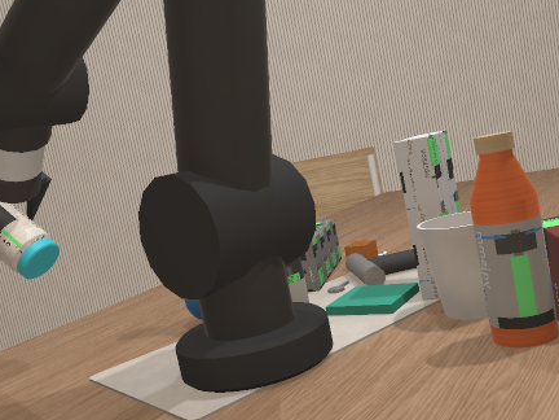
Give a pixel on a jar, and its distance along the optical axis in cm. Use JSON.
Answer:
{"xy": [13, 237], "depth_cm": 85.5}

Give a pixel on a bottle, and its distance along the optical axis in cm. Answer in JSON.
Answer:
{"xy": [511, 246], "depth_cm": 47.8}

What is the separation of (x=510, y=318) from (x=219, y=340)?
9.45 inches

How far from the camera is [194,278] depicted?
523mm

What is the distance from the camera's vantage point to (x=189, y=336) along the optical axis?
1.911ft

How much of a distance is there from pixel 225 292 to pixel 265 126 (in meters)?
0.14

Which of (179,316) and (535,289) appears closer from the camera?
(535,289)

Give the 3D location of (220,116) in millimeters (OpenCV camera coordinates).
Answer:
(-46, -74, 505)

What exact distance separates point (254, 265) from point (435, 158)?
0.23 meters

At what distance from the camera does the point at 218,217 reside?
49.5cm

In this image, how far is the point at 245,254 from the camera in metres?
0.52

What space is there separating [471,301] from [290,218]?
183 millimetres

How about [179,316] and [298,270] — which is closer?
[298,270]

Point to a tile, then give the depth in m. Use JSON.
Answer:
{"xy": [373, 300], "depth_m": 0.669}

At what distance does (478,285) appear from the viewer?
0.57 m

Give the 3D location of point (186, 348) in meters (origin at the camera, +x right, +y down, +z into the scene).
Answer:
(-0.079, 0.118, 0.547)

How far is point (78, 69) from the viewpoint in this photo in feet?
2.41

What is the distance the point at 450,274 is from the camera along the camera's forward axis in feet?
1.88

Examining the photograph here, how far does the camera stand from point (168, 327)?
2.590 ft
